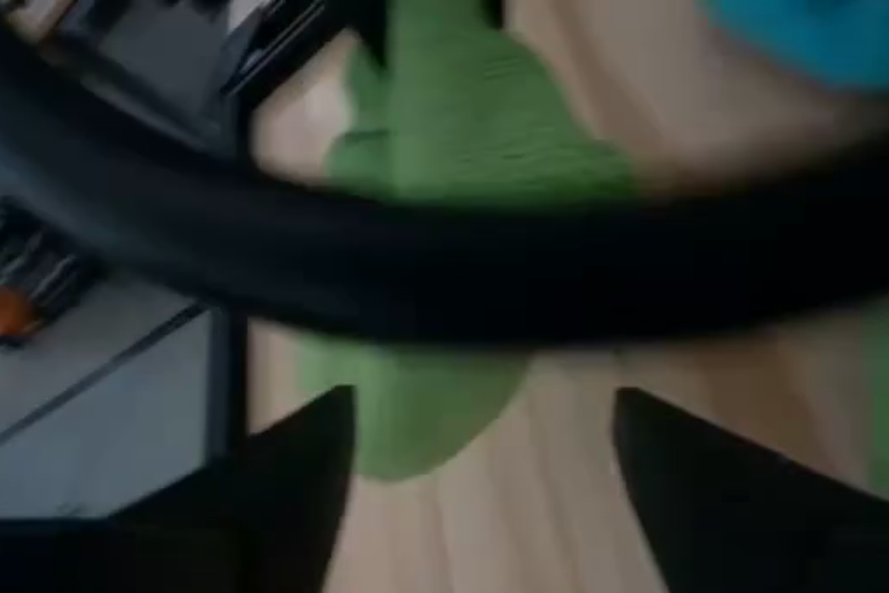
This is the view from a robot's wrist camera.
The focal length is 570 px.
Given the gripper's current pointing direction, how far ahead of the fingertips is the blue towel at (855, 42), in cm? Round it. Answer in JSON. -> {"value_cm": 11}
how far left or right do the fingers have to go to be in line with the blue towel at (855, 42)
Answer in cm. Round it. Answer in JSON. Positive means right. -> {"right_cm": 12}
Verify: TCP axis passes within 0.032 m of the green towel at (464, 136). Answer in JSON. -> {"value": false}
